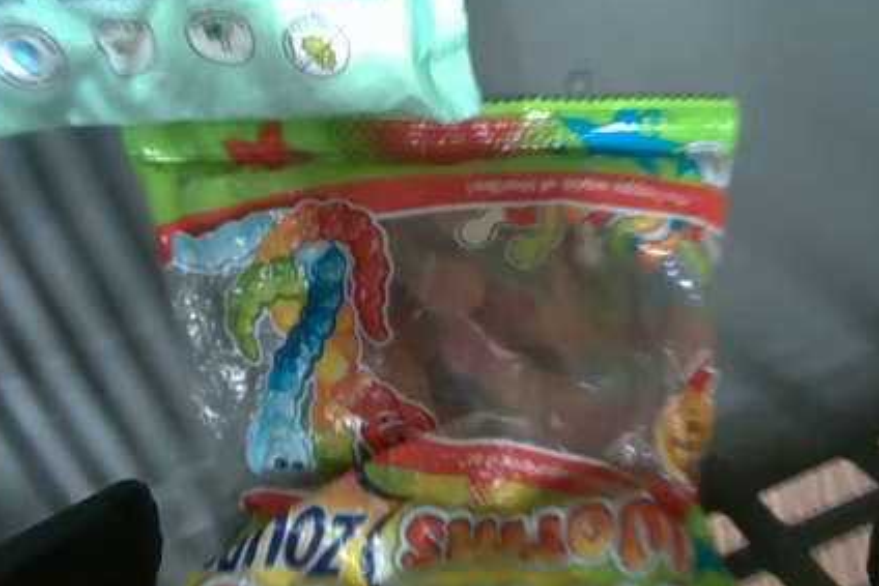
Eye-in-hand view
Q1. With respect to the TCP, which is closer, the pale green packet or the snack pouch seen at (434, 274)?
A1. The snack pouch

